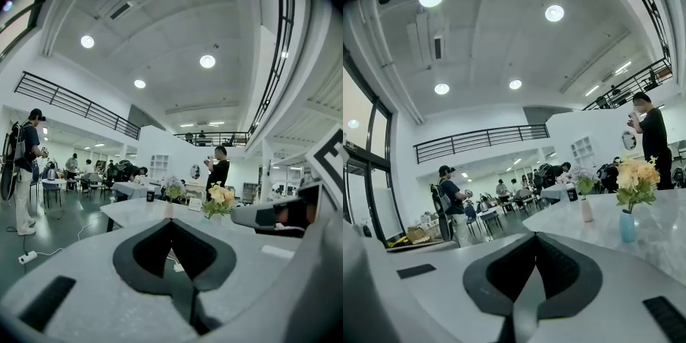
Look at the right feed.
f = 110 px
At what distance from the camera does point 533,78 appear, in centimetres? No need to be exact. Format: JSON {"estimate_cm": 500}
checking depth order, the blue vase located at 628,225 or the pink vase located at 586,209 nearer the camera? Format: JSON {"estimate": "blue vase"}
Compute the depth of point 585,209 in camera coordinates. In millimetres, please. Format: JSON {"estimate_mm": 508}
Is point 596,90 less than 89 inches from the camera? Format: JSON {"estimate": false}
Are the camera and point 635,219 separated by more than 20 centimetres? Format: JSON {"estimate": true}
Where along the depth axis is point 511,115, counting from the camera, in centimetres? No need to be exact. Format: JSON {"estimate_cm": 554}
